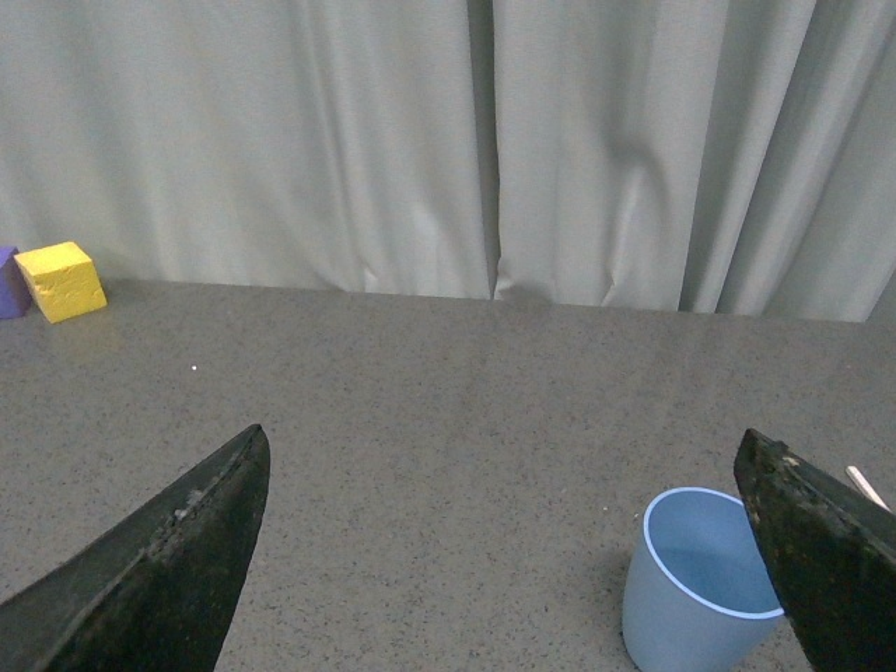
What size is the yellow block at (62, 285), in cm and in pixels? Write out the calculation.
True span ≈ 7.9 cm
Edge pixels: (48, 247), (74, 315)
Span in pixels = √((74 - 48)² + (315 - 247)²) = 73 px
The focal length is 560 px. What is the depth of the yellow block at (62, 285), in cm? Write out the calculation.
Distance = focal length × true span / span in pixels = 560 × 7.9 / 73 = 60.6 cm
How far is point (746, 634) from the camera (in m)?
0.27
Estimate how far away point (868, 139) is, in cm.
60.1
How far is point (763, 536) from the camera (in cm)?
9.0
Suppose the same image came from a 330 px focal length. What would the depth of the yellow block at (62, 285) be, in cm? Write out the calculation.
Distance = focal length × true span / span in pixels = 330 × 7.9 / 73 = 35.7 cm
